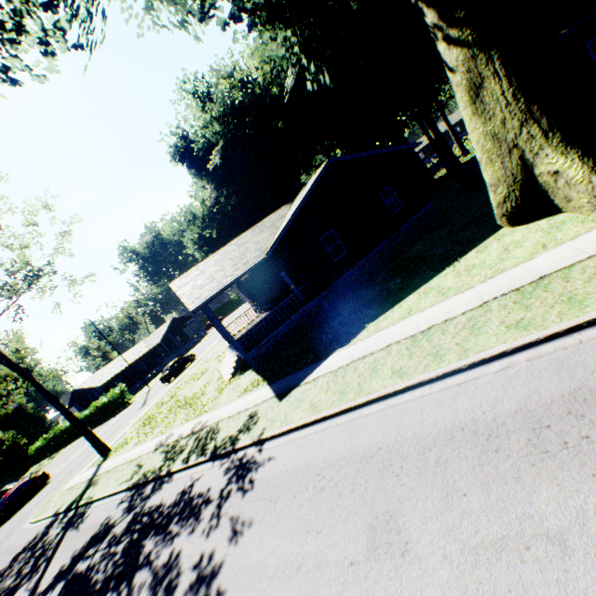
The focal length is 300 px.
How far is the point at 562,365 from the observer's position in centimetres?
484

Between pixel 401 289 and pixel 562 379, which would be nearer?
pixel 562 379

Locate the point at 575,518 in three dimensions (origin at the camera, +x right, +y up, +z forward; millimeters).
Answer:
(2981, -2362, 3195)

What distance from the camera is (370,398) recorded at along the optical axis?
716cm

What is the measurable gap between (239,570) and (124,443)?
64.8 ft

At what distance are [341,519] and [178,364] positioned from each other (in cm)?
3245

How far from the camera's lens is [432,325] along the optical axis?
8.20 metres

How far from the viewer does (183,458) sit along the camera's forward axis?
1138 cm

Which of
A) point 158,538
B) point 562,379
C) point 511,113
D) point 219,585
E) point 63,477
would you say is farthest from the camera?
point 63,477

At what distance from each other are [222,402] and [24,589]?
897 centimetres

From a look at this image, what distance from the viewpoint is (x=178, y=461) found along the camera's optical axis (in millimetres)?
11492

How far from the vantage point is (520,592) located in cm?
299

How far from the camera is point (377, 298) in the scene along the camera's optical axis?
524 inches

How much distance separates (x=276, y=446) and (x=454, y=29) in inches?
517

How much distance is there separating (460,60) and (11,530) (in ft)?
116

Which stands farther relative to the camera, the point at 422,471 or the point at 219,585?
the point at 219,585

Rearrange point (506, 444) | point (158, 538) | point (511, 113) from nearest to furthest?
1. point (506, 444)
2. point (158, 538)
3. point (511, 113)

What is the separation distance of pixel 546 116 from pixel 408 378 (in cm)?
821

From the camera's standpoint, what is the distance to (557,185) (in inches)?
340

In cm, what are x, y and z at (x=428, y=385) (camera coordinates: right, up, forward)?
(283, -188, 645)

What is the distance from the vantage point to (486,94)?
9.17 meters

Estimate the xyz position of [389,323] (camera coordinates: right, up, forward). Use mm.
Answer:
(3165, -884, 10281)

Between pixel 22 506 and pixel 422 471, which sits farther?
pixel 22 506
